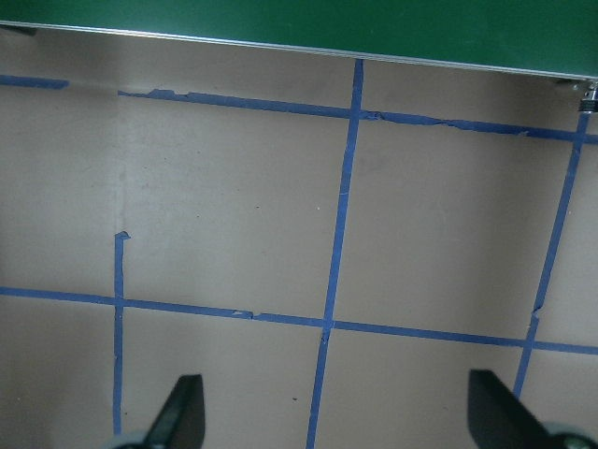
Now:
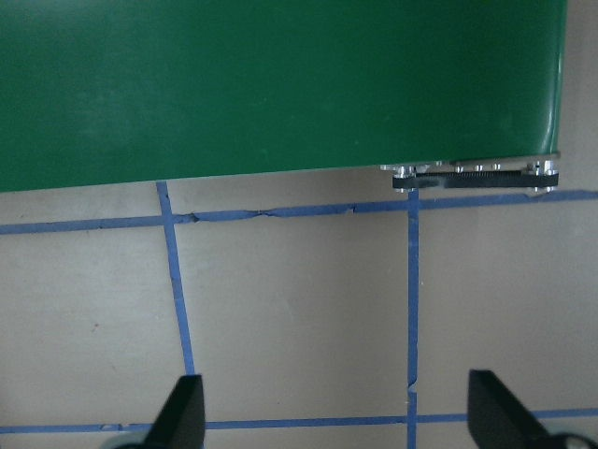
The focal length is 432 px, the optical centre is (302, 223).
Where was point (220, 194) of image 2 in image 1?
[411, 97]
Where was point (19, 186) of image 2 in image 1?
[269, 39]
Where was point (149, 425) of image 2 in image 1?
[280, 316]
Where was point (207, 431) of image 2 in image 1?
[336, 330]
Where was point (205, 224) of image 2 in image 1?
[389, 123]
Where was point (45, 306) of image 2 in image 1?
[213, 180]
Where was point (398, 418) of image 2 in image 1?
[516, 341]
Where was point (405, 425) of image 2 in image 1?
[521, 348]
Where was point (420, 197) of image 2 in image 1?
[588, 132]
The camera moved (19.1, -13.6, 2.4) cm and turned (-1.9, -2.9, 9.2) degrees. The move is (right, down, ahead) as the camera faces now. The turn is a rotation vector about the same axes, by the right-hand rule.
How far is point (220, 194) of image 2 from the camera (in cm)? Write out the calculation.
Same point in image 1: (411, 97)
Lens distortion: small
Corrected for the turn = (411, 97) rotated by (1.9, 2.9, -9.2) degrees = (412, 62)
Disparity in x = 412 - 220 = 192 px
Pixels from centre = 412 - 302 = 110 px
Depth = (focal length * move right - pixels from centre * move ahead) / disparity = (432 * 19.1 - 110 * 2.4) / 192 = (8251.2 - 264) / 192 = 7987.2 / 192 = 41.6 cm
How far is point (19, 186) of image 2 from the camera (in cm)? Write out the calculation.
Same point in image 1: (269, 39)
Lens distortion: small
Corrected for the turn = (269, 39) rotated by (1.9, 2.9, -9.2) degrees = (260, 29)
Disparity in x = 260 - 19 = 241 px
Pixels from centre = 260 - 302 = -42 px
Depth = (focal length * move right - pixels from centre * move ahead) / disparity = (432 * 19.1 - (-42) * 2.4) / 241 = (8251.2 - (-100.8)) / 241 = 8352 / 241 = 34.7 cm
